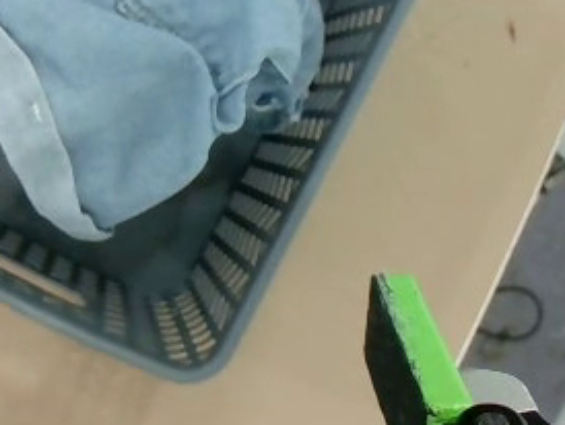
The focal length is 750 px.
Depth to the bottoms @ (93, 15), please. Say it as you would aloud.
Twenty-nine centimetres.

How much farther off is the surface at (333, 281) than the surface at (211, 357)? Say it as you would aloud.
Fourteen centimetres.

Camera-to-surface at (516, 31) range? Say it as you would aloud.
Fifty-one centimetres.

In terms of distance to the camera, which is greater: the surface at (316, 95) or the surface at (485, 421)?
The surface at (316, 95).

